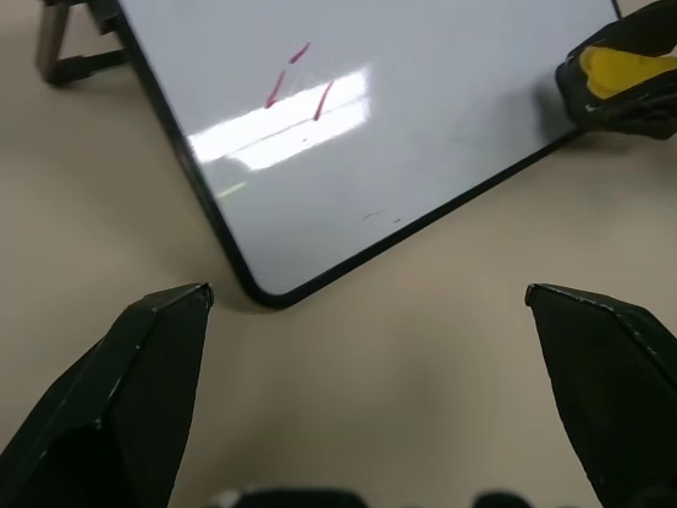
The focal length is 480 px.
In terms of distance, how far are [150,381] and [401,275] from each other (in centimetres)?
13.7

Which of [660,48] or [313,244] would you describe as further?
[660,48]

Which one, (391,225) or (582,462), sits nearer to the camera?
(582,462)

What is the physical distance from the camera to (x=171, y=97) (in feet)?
0.51

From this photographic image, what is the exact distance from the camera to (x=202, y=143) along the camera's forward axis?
0.16 meters

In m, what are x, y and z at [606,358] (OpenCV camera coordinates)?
(0.042, 0.017, 0.076)

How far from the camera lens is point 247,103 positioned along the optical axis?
0.17 meters

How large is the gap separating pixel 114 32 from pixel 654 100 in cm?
20.8

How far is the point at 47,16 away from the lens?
0.16 meters

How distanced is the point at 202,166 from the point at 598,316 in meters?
0.12

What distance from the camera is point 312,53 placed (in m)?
0.18

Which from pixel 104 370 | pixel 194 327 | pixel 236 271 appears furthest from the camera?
pixel 236 271

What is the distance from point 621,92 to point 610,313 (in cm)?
17.3

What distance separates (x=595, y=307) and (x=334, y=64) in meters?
0.14

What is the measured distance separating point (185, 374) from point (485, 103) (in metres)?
0.20

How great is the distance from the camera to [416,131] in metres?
0.20

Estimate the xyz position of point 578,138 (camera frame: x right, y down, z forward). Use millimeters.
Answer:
(135, -65, 272)

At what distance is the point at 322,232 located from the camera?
179 mm

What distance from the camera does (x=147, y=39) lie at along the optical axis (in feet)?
0.50

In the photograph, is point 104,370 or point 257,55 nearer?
point 104,370

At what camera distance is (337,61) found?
7.37 inches

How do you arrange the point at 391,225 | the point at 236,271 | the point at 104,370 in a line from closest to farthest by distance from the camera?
the point at 104,370
the point at 236,271
the point at 391,225

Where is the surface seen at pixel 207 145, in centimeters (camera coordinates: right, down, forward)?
(-4.3, -3.6, 15.9)
